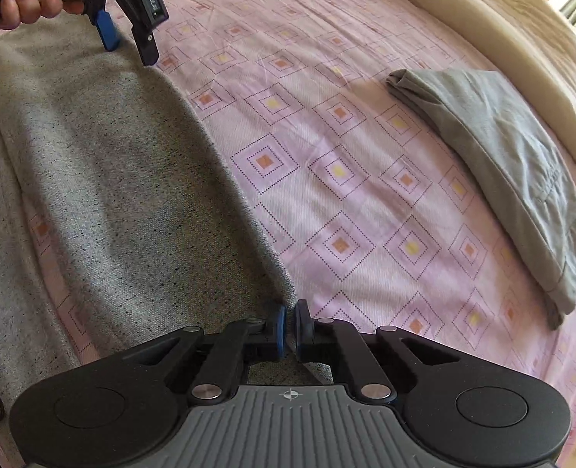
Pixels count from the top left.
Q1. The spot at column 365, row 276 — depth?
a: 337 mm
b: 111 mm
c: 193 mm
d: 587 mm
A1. c

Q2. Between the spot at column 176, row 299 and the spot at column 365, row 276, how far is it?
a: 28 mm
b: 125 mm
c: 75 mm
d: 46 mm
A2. b

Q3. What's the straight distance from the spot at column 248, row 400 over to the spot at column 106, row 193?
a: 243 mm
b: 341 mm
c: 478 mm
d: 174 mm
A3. d

